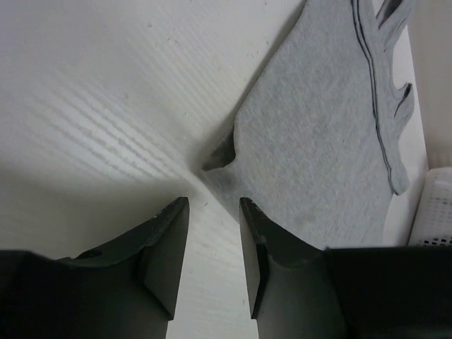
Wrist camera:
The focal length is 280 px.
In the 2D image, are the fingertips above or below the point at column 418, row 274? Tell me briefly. In the 2D image, the fingertips are above the point at column 418, row 274.
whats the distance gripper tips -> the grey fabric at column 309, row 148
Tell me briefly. The grey fabric is 13.1 centimeters away.
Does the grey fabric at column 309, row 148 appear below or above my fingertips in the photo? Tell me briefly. In the photo, the grey fabric at column 309, row 148 is above the fingertips.
